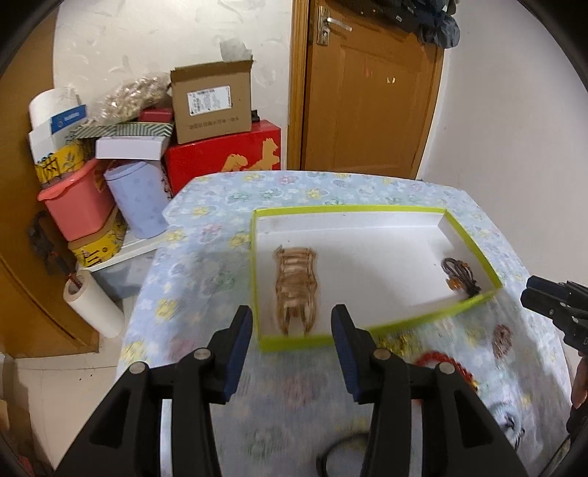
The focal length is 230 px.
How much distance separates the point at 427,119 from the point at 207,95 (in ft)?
3.956

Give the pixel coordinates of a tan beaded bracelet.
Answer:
(296, 290)

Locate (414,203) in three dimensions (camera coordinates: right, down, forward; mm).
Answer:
(212, -83, 340)

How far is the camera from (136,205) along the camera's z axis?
21.75 inches

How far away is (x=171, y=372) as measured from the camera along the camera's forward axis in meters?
0.070

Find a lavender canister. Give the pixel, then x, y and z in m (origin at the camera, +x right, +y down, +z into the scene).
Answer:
(138, 200), at (-0.451, -0.153, 0.546)

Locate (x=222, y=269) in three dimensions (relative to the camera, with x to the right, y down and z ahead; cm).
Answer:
(-7.1, 1.9, 22.8)

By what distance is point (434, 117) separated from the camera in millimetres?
991

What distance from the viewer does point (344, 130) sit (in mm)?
905

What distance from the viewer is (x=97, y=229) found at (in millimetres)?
517

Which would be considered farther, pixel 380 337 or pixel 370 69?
pixel 370 69

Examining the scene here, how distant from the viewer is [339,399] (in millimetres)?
142

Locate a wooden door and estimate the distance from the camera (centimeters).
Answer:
(371, 84), 76.4 centimeters

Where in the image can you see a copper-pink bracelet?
[502,339]

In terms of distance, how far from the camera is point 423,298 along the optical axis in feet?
0.675

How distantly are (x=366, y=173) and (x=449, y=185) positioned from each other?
23.21 inches

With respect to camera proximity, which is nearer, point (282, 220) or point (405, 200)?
point (282, 220)

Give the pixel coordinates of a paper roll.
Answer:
(94, 308)

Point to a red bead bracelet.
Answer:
(463, 372)

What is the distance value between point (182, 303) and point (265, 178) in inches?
9.98

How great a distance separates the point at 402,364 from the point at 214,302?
174mm

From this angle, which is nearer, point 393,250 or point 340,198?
point 393,250

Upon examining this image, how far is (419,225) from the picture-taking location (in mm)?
288
